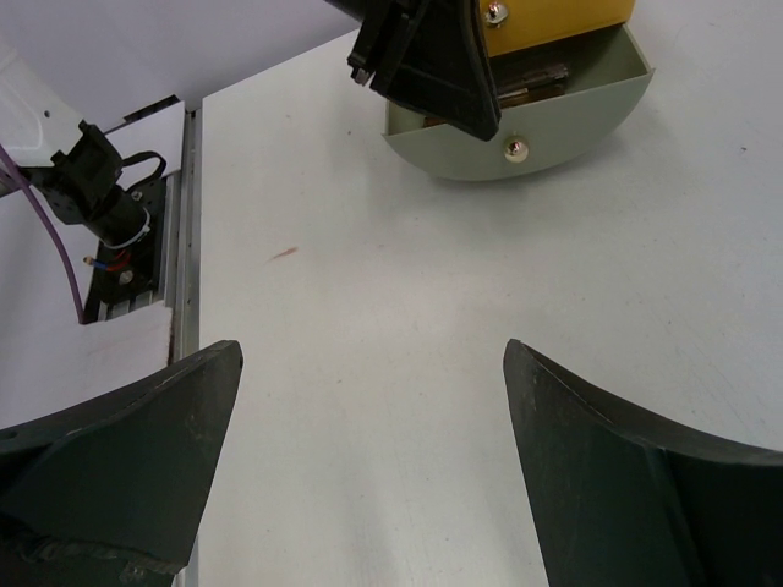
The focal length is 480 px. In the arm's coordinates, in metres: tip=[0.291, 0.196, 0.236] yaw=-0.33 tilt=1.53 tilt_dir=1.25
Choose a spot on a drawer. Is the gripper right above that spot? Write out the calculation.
Drawer: at (575, 116)
Spot straight below the gripper: (467, 513)
Error right in the image ≈ 0.125 m
Error up in the image ≈ 0.277 m
Image right, in the arm's axes = (cos(yaw), sin(yaw)) = (cos(-0.33), sin(-0.33)) = (0.946, -0.324)
Image up, in the arm's axes = (-sin(yaw), cos(yaw)) = (0.324, 0.946)
Move = error right × image right + error up × image up = 0.125 × (0.946, -0.324) + 0.277 × (0.324, 0.946) = (0.208, 0.222) m
Target = tip + move = (0.291, 0.196) + (0.208, 0.222) = (0.499, 0.418) m
Distance to move = √(0.208² + 0.222²) = 0.304 m
Lined up (within 0.02 m)? 0.304 ≥ 0.02, so no
